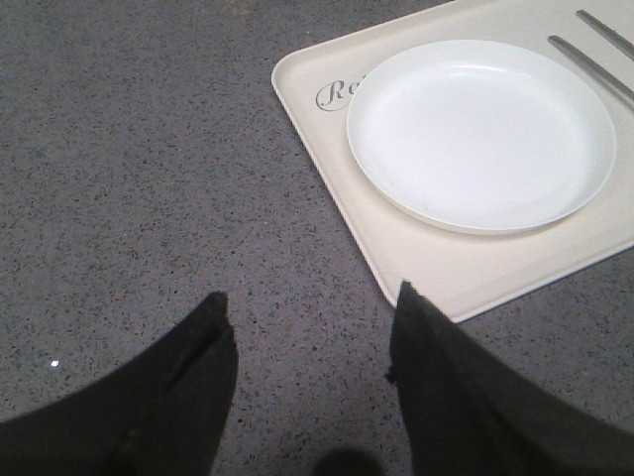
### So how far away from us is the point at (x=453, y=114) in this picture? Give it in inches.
I'd say 14.7 in.

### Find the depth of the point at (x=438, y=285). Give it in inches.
The camera is 11.8 in from the point at (x=438, y=285).

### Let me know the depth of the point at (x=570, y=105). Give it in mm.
Roughly 364 mm from the viewpoint.

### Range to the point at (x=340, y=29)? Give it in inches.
17.8 in from the camera.

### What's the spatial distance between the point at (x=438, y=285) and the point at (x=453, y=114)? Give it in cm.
I get 14.5 cm.

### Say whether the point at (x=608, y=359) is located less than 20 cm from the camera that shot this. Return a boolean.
False

